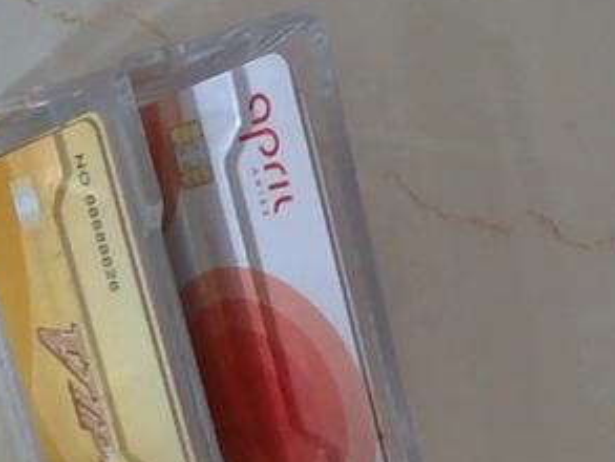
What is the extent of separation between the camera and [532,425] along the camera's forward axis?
19.7 centimetres

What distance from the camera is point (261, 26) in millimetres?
188

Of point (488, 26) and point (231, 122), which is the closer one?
point (231, 122)

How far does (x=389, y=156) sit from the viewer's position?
0.192 metres

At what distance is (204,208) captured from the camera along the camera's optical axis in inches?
5.73

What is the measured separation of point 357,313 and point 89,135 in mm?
55

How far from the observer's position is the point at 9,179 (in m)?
0.161

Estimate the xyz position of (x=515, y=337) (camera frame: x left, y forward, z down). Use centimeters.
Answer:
(-5.0, 19.6, 2.5)

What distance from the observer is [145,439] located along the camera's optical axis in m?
0.151

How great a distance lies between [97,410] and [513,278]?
10.0 centimetres

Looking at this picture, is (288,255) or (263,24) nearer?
(288,255)

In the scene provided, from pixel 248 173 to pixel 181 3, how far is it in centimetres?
6.5

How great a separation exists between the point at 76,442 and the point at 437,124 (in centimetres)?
10.6

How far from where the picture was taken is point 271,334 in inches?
5.64

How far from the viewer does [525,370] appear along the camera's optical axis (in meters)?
0.196

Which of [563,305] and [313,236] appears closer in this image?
[313,236]

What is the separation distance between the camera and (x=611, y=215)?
0.197 metres

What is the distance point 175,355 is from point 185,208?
2.6 cm

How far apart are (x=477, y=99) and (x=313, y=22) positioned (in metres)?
0.042

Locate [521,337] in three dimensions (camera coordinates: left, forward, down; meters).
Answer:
(-0.051, 0.196, 0.025)

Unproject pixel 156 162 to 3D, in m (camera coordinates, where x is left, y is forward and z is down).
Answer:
(0.027, 0.150, -0.012)
